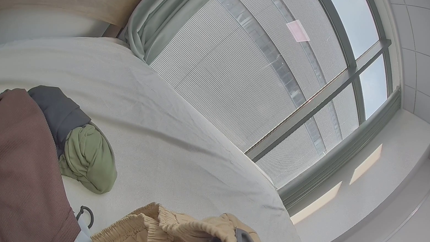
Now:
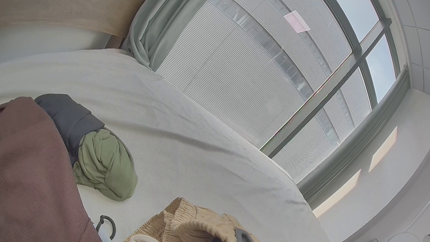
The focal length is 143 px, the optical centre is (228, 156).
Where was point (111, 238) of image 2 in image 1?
[89, 227]
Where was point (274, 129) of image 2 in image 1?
[260, 135]
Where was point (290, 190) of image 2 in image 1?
[269, 195]
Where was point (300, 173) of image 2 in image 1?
[282, 180]
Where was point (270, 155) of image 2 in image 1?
[254, 159]
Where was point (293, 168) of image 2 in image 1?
[276, 174]
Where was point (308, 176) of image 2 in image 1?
[290, 182]
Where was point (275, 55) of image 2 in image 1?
[273, 61]
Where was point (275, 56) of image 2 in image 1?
[273, 61]
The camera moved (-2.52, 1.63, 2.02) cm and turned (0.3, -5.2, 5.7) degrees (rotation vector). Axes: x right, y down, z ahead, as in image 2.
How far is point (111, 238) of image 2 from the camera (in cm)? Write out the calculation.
Same point in image 1: (89, 227)
Lens distortion: too large to triangulate
Depth by eye ~ 14.4 cm
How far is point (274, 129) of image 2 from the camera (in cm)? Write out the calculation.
Same point in image 1: (260, 135)
Lens distortion: small
With the camera's turn undone = (260, 135) rotated by (-0.3, 5.2, -5.7) degrees = (272, 131)
Disparity in x = 272 - 274 = -2 px, too small to triangulate
Depth by eye ~ 146.7 cm
